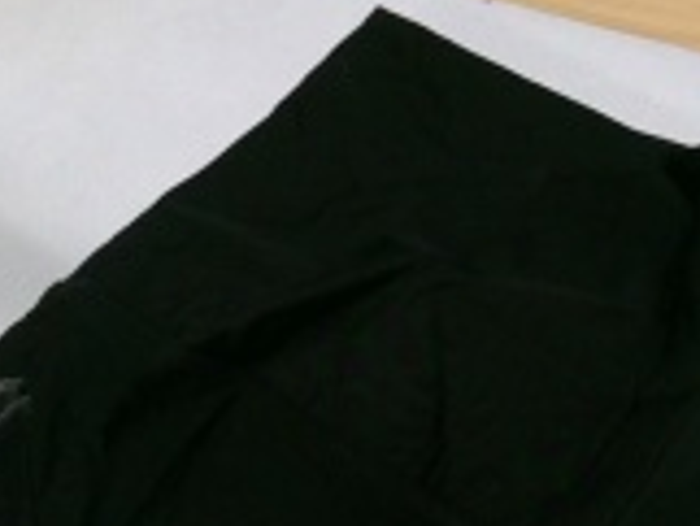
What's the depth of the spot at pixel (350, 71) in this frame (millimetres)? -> around 273 mm
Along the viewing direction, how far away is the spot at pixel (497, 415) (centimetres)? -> around 18.0 cm
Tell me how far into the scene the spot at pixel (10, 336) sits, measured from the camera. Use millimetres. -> around 249 mm
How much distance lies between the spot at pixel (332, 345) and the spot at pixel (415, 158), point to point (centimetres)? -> around 6.5 cm
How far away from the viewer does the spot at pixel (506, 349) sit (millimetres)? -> around 192 mm
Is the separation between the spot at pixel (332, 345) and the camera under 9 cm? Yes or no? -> no
